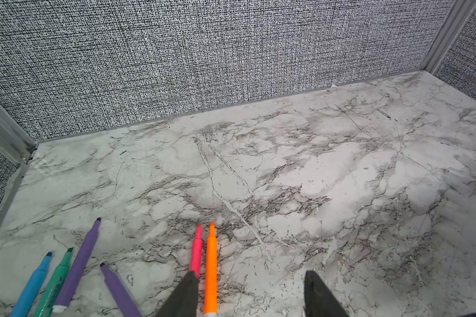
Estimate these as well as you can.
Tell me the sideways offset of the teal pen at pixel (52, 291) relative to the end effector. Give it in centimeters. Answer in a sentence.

It's 25.6 cm left.

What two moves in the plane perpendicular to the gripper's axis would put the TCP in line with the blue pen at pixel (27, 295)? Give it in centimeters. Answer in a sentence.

The sideways and vertical offset from the gripper's axis to the blue pen at pixel (27, 295) is 28.5 cm left and 17.9 cm down.

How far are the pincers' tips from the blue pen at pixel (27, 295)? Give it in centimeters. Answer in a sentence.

The fingertips are 35.3 cm from the blue pen at pixel (27, 295).

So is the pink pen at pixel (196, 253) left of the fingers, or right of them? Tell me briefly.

Easy: left.

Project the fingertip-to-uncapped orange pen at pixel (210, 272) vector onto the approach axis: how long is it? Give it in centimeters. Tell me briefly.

13.2 cm along the approach axis.

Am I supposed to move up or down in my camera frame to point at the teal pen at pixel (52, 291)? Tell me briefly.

Direction: down.

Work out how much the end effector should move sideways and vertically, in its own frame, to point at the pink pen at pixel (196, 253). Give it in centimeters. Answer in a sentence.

The sideways and vertical offset from the gripper's axis to the pink pen at pixel (196, 253) is 7.5 cm left and 16.2 cm down.

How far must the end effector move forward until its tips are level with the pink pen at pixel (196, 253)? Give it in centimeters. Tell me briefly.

15.5 cm ahead.

